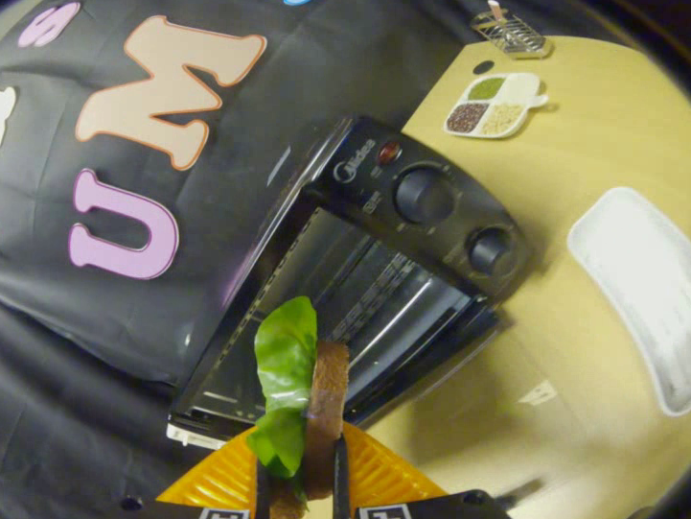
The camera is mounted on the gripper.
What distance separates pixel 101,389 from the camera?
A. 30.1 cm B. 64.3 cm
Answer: B
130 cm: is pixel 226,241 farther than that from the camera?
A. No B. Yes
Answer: A
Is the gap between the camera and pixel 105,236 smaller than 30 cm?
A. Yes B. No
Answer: B
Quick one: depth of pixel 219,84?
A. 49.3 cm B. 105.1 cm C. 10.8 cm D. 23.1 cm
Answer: A
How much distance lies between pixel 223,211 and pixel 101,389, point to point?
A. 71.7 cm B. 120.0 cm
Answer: A
